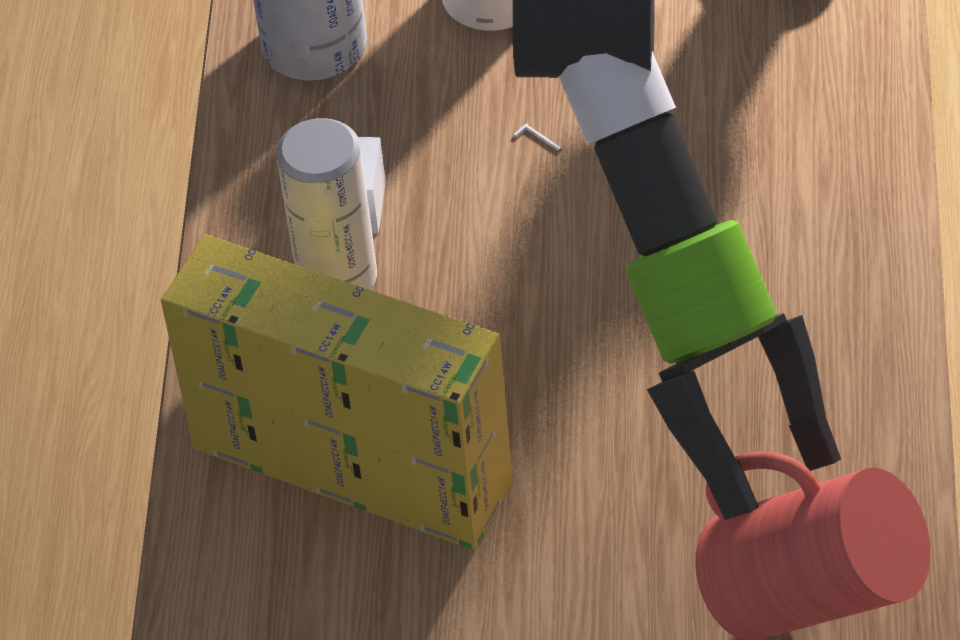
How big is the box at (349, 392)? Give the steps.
True span ~ 22.3 cm
Endpoints: (166, 326), (509, 450)
Apparent span = sqrt((509 - 166)**2 + (450 - 326)**2) = 365 px
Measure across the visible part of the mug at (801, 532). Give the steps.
True span ~ 13.5 cm
Endpoints: (695, 561), (917, 502)
Apparent span = sqrt((917 - 695)**2 + (561 - 502)**2) = 230 px
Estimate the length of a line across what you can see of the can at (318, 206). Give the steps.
True span ~ 5.2 cm
Endpoints: (286, 211), (367, 200)
Apparent span = sqrt((367 - 286)**2 + (211 - 200)**2) = 82 px
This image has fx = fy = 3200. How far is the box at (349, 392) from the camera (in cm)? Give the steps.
Distance from the camera = focal length * true span / apparent span = 3200 * 22.3 / 365 = 195.5 cm
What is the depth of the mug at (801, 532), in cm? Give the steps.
Distance from the camera = focal length * true span / apparent span = 3200 * 13.5 / 230 = 187.8 cm
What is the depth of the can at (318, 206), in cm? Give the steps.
Distance from the camera = focal length * true span / apparent span = 3200 * 5.2 / 82 = 202.9 cm
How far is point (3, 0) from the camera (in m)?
3.195
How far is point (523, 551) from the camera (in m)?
1.970
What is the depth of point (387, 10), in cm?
225.6
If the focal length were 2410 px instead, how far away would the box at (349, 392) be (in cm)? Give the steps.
Distance from the camera = focal length * true span / apparent span = 2410 * 22.3 / 365 = 147.2 cm
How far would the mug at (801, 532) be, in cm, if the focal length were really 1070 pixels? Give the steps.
Distance from the camera = focal length * true span / apparent span = 1070 * 13.5 / 230 = 62.8 cm
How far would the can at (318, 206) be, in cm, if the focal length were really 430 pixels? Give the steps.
Distance from the camera = focal length * true span / apparent span = 430 * 5.2 / 82 = 27.3 cm
